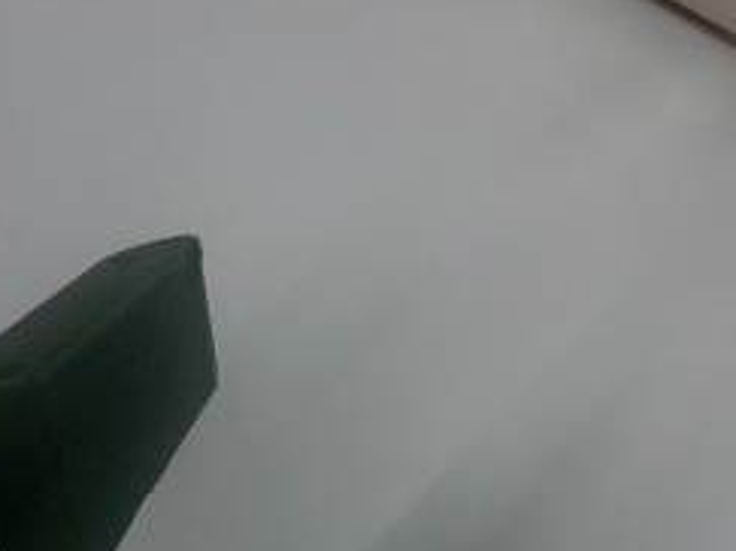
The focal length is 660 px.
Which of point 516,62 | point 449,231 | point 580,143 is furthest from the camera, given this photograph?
point 516,62

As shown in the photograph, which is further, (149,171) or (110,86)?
(110,86)

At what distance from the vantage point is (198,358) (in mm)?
91

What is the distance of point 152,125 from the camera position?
0.224 metres

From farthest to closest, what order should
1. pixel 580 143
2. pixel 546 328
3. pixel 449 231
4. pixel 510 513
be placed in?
pixel 580 143 → pixel 449 231 → pixel 546 328 → pixel 510 513

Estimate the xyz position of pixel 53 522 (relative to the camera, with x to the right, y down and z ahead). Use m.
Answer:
(-0.030, 0.024, 0.066)

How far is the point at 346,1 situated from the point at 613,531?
0.749 ft

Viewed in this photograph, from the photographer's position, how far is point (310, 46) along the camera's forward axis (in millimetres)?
257

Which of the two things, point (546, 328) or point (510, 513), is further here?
point (546, 328)

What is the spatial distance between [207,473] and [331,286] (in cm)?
6.0

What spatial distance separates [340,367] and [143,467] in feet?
0.299

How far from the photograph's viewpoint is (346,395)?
16.3 centimetres

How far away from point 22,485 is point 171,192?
0.149 meters

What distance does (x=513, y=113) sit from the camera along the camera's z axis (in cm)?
23.7

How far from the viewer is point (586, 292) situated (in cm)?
18.6

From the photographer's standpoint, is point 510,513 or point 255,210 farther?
point 255,210

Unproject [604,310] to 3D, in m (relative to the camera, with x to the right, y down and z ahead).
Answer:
(0.068, 0.010, 0.182)

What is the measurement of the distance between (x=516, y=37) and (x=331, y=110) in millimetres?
91

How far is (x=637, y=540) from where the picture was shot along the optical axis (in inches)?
5.51

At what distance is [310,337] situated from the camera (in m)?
0.174

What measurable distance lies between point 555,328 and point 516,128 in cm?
8.6

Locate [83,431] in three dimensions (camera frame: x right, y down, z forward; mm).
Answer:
(-28, 16, 69)

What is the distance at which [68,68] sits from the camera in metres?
0.241
